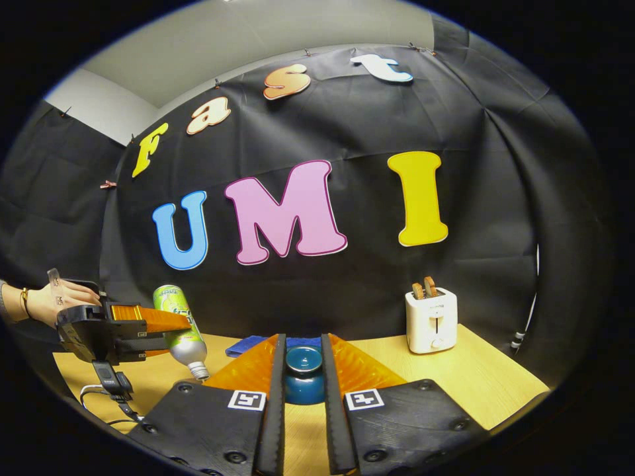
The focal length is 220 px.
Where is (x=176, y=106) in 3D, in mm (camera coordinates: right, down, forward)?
(-1081, -1202, 1084)

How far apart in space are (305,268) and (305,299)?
0.387 ft

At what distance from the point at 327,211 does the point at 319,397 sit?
59.6cm

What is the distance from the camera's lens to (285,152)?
71.6cm

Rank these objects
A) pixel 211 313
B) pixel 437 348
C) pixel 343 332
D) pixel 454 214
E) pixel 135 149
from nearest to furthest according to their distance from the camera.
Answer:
pixel 437 348 < pixel 454 214 < pixel 343 332 < pixel 211 313 < pixel 135 149

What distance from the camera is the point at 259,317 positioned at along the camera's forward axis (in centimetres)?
70.4

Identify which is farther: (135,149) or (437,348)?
(135,149)

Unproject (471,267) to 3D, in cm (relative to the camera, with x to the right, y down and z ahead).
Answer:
(46.4, 9.4, 51.0)

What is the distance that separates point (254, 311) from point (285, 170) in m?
0.575

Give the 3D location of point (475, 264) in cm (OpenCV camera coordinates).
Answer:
(47.4, 8.3, 50.5)

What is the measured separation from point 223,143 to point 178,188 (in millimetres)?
312

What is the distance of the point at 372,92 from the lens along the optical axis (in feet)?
2.103

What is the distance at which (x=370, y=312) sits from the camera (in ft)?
2.047

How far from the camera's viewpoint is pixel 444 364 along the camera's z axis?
32.7 cm

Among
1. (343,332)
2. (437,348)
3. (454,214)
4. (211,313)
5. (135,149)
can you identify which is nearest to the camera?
(437,348)

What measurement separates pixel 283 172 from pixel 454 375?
814mm

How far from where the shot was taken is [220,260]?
72.3 cm

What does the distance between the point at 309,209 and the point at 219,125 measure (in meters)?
0.719

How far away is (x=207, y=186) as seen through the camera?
2.519ft

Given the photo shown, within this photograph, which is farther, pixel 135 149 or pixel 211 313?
pixel 135 149

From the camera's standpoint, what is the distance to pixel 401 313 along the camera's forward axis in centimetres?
59.9

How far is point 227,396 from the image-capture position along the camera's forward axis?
2.15 inches

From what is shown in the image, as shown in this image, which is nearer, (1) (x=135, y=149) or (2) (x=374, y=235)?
(2) (x=374, y=235)
